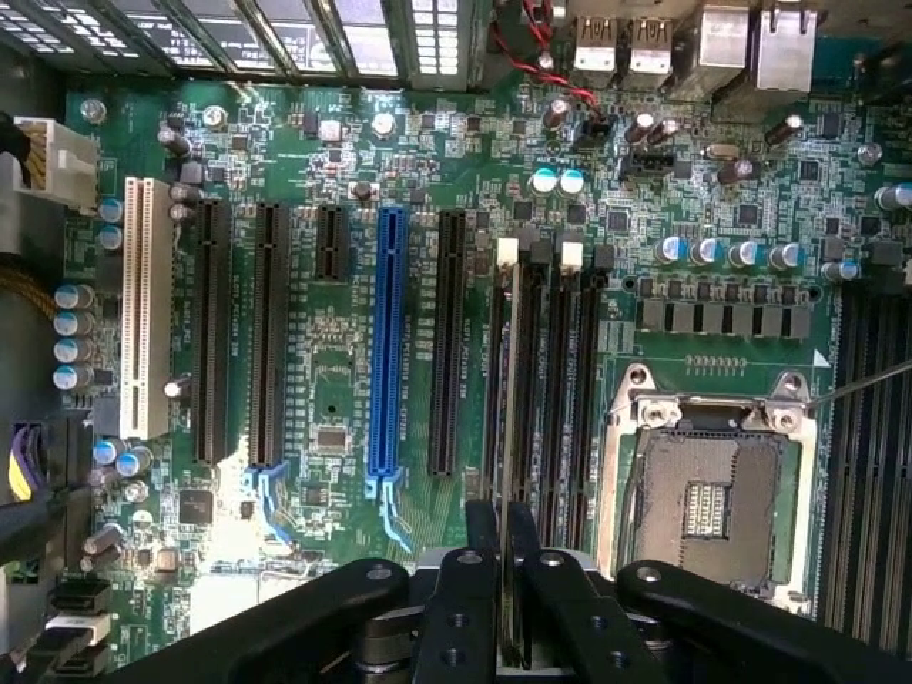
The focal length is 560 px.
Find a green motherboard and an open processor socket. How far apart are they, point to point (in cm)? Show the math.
Green motherboard: pixel (314, 143), depth: about 19.3 cm
Open processor socket: pixel (704, 500), depth: about 19.9 cm
Difference in the image plane: about 18.6 cm
Depth difference = 19.9 - 19.3 = 0.6 cm
Distance = sqrt(difference in the image plane^2 + depth difference^2) = sqrt(18.6^2 + 0.6^2) = 18.6 cm
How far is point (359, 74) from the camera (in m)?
0.186
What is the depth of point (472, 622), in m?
0.085
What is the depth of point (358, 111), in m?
0.193
